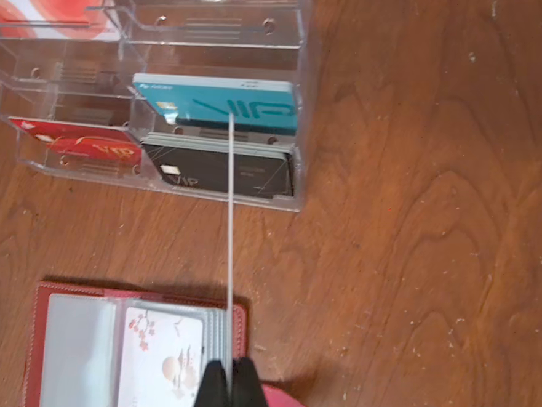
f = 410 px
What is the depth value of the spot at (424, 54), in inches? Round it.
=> 10 in
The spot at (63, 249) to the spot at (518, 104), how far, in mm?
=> 311 mm
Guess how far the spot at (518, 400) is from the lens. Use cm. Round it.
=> 25 cm
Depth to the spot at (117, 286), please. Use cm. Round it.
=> 29 cm
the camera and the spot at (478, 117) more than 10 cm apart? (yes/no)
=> yes
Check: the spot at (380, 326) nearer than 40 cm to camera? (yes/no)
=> yes
